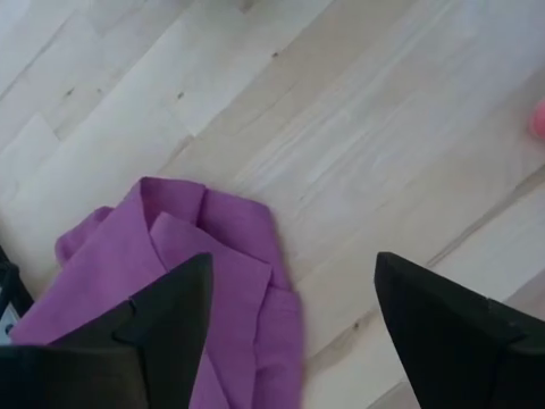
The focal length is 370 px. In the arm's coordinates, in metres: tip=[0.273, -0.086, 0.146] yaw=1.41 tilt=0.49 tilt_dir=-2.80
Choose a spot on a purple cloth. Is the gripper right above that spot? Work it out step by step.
Purple cloth: at (176, 220)
Spot straight below the gripper: (335, 251)
Offset right in the image ≈ -0.094 m
Offset up in the image ≈ 0.021 m
Image right, in the arm's axes = (cos(yaw), sin(yaw)) = (cos(1.41), sin(1.41)) = (0.160, 0.987)
Image up, in the arm's axes = (-sin(yaw), cos(yaw)) = (-0.987, 0.160)
Move = offset right * image right + offset up * image up = -0.094 * (0.160, 0.987) + 0.021 * (-0.987, 0.160) = (-0.036, -0.089) m
Target = tip + move = (0.273, -0.086) + (-0.036, -0.089) = (0.237, -0.175) m
Distance to move = sqrt((-0.036)^2 + (-0.089)^2) = 0.096 m
Lined up (within 0.02 m)? 0.096 >= 0.02, so no
